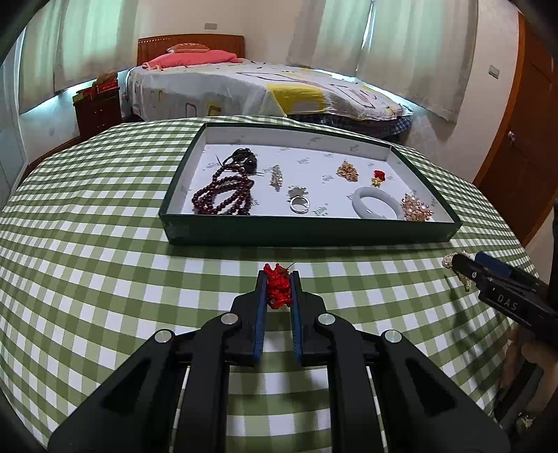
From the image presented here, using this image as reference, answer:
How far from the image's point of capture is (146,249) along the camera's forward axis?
0.157 meters

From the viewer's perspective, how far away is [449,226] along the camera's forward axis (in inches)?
7.68

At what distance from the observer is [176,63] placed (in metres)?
1.306

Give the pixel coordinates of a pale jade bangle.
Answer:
[378,208]

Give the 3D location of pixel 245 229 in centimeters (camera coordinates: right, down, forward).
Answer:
(-2.5, 0.3, 16.0)

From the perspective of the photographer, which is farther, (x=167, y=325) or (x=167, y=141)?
(x=167, y=141)

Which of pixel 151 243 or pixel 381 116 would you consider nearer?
pixel 151 243

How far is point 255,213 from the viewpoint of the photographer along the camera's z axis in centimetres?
20.6

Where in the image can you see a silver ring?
(300, 204)

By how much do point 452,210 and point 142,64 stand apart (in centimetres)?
249.2

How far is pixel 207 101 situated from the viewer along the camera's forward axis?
60.9cm

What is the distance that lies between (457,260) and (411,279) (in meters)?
0.061

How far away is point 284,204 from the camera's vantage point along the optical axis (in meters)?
0.222

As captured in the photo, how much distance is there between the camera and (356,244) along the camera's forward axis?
0.637 ft

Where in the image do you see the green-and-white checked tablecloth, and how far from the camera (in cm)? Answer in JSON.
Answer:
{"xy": [104, 278], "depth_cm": 12.7}

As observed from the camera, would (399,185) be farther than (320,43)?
No

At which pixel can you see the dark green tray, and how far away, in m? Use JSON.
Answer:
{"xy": [307, 233], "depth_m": 0.171}

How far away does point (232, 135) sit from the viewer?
0.999 feet

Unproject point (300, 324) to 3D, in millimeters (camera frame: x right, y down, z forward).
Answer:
(8, 38, 75)

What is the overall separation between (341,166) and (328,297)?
207 mm

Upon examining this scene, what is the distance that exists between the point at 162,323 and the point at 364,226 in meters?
0.173
